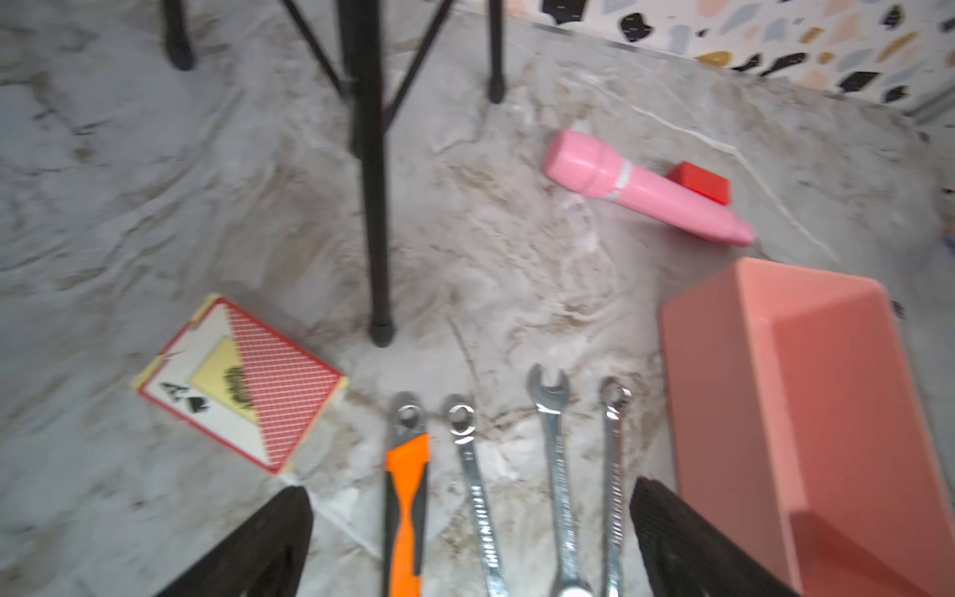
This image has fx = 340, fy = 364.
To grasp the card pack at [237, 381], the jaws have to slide left.
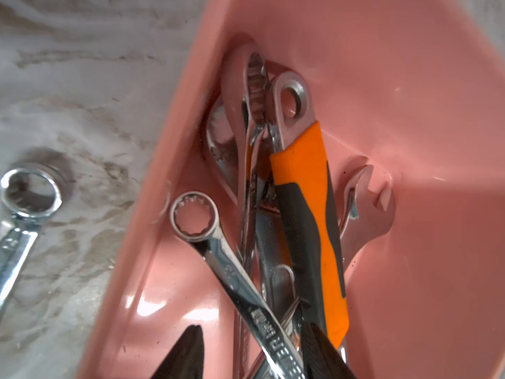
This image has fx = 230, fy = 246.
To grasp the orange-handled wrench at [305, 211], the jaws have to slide right.
